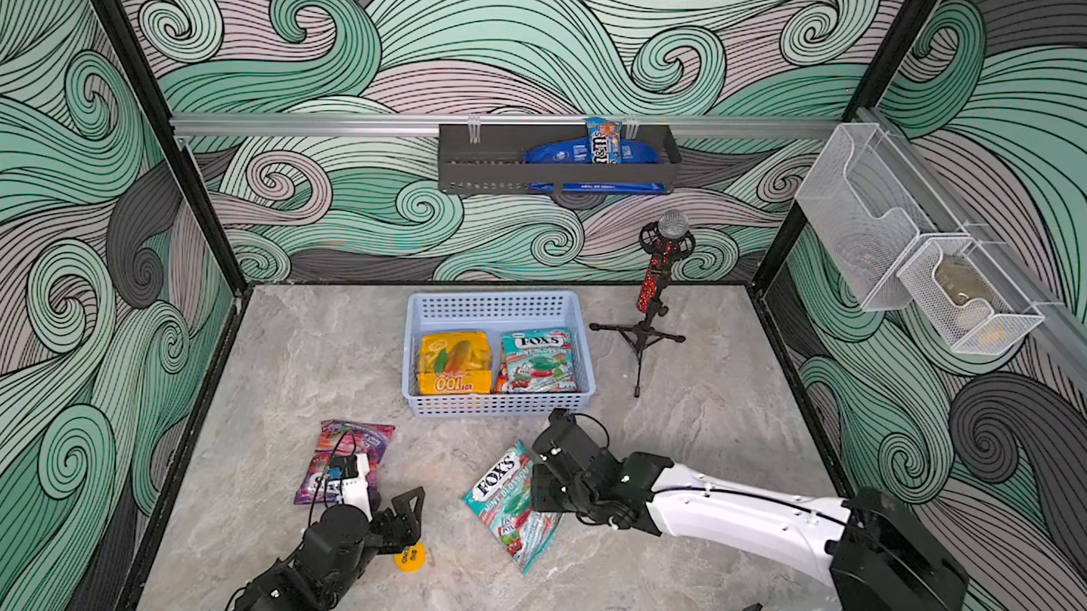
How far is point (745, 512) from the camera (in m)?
0.514
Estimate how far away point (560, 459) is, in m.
0.663
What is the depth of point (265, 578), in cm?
63.7
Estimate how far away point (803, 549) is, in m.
0.464
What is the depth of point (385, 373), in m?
1.086
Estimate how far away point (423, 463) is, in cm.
96.1
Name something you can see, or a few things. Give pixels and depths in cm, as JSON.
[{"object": "red microphone on tripod", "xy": [670, 239], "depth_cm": 96.0}, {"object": "small snack packet on shelf", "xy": [605, 134], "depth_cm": 92.5}, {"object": "blue package on shelf", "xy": [633, 151], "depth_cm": 94.5}, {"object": "small clear bin with contents", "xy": [975, 308], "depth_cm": 64.7}]
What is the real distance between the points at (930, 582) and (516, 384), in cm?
64.5
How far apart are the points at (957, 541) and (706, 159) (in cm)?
72.5
